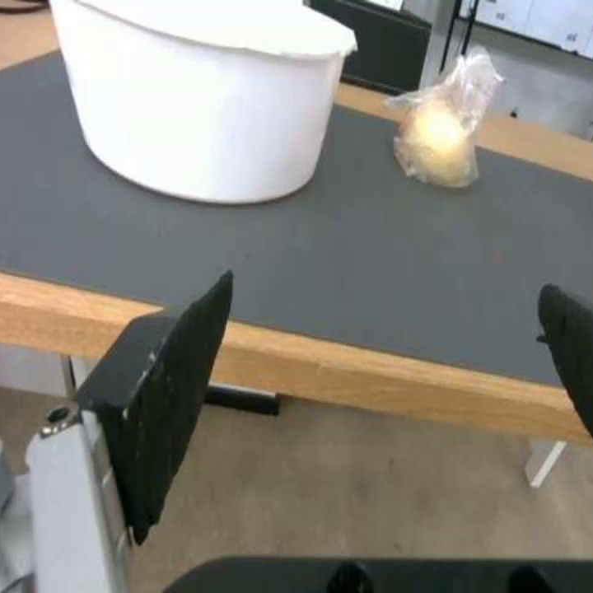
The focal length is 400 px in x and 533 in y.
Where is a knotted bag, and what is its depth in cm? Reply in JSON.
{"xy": [439, 136], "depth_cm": 40.4}
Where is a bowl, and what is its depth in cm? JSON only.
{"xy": [197, 106], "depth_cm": 24.9}
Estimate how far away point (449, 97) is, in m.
0.409
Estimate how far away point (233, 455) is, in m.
1.044
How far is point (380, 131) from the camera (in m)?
0.512
